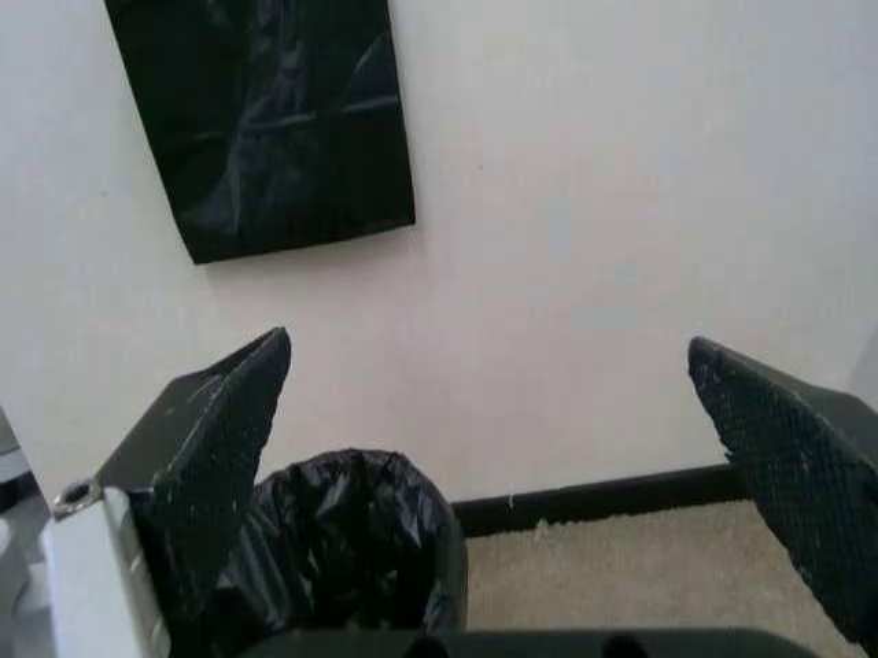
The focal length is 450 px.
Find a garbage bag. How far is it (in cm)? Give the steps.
Pixel: (269, 106)
Endpoints: (146, 132), (400, 97)
Span in the image = √((400 - 146)² + (132 - 97)²) = 256 px
True span ≈ 29.9 cm
Depth = focal length · true span / span in the image = 450 · 29.9 / 256 = 52.6 cm
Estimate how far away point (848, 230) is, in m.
0.561
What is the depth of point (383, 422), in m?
0.687
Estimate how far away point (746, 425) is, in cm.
9.5
